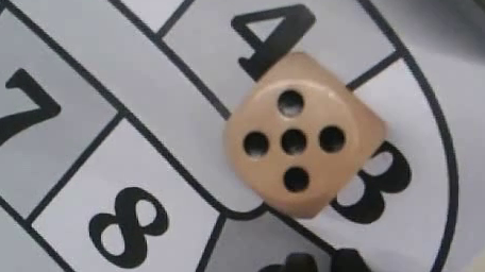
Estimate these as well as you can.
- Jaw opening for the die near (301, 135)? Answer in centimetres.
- Around 2.8 cm
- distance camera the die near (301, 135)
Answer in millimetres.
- Around 110 mm
